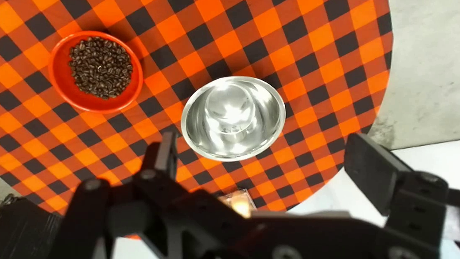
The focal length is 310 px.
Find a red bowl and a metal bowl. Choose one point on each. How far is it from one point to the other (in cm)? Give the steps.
Red bowl: at (85, 101), depth ≈ 61.5 cm
Metal bowl: at (233, 111), depth ≈ 65.4 cm
Offset in the image plane ≈ 30.2 cm
Depth offset = 65.4 - 61.5 = 3.9 cm
Total distance = sqrt(offset in the image plane^2 + depth offset^2) = sqrt(30.2^2 + 3.9^2) = 30.5 cm
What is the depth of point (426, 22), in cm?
134.4
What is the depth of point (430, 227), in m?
0.08
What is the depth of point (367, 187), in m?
0.14
